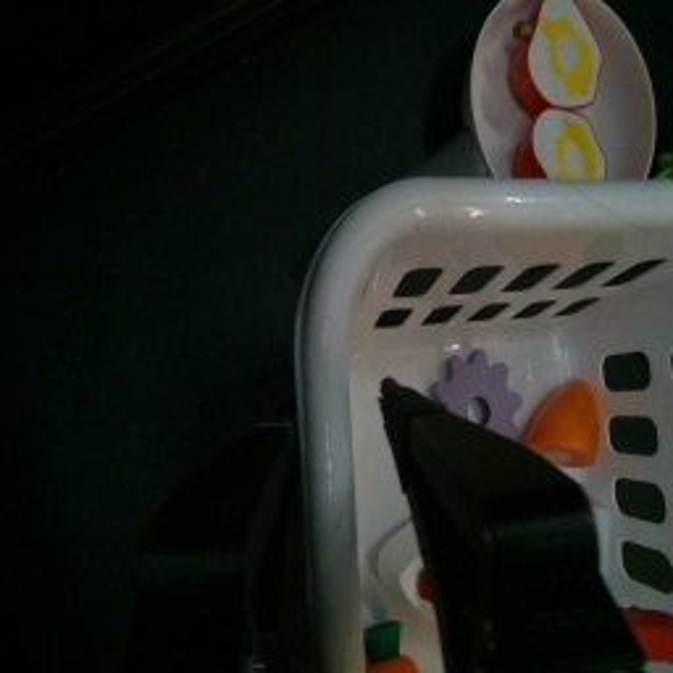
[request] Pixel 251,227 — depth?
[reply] approx. 23.8 cm
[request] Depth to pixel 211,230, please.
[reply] approx. 23.5 cm
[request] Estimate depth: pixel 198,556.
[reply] approx. 7.0 cm
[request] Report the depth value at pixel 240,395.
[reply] approx. 22.8 cm
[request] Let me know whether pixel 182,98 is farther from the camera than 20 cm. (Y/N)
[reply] Y
